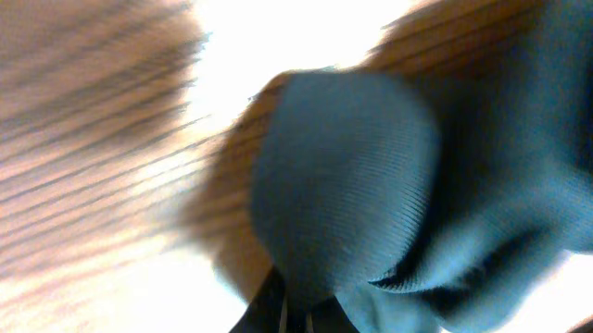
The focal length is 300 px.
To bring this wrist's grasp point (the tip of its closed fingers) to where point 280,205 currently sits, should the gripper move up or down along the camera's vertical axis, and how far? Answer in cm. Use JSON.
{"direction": "up", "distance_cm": 1.9}

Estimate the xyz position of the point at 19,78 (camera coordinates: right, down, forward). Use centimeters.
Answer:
(-7.8, -2.5, 8.4)

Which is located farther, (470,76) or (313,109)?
(470,76)

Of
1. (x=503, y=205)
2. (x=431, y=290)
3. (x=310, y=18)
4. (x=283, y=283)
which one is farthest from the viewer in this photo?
(x=431, y=290)

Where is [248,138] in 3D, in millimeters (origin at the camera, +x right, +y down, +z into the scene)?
(-19, -11, 115)

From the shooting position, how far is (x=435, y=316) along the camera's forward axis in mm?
158

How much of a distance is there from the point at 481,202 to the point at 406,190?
0.124 ft

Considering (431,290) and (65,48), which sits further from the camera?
(431,290)

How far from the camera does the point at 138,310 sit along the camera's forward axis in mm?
137

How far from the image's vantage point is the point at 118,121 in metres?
0.098

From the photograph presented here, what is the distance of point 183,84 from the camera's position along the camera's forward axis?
0.324 ft

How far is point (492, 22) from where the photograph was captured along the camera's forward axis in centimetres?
12.6

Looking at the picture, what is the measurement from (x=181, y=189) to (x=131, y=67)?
0.152 ft

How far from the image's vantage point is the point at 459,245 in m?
0.127

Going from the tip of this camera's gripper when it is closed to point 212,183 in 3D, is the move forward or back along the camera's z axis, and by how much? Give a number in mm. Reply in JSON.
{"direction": "forward", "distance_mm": 24}

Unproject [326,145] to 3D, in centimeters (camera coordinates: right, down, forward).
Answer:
(1.1, -0.8, 11.2)

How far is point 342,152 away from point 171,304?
4.28 inches

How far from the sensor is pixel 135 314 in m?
0.138

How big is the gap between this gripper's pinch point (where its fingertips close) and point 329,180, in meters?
0.035

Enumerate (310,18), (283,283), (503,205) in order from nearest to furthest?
1. (283,283)
2. (310,18)
3. (503,205)

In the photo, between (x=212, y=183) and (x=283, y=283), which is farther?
(x=212, y=183)

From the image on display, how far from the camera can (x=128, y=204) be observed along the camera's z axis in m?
0.112

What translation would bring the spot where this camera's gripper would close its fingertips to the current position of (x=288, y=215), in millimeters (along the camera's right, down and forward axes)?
(-2, -16, 17)

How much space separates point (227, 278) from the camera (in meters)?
0.146

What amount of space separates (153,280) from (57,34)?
0.100m

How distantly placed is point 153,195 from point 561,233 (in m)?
0.176

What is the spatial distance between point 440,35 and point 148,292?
0.547 feet
